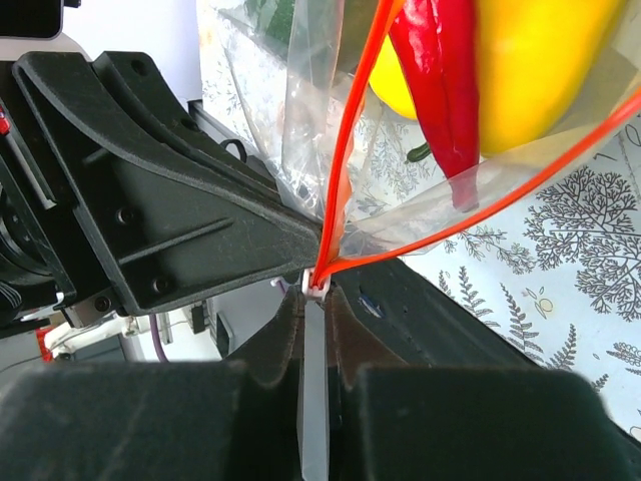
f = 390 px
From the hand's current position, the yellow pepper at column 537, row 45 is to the right.
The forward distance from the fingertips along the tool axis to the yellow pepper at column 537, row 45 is 3 cm.
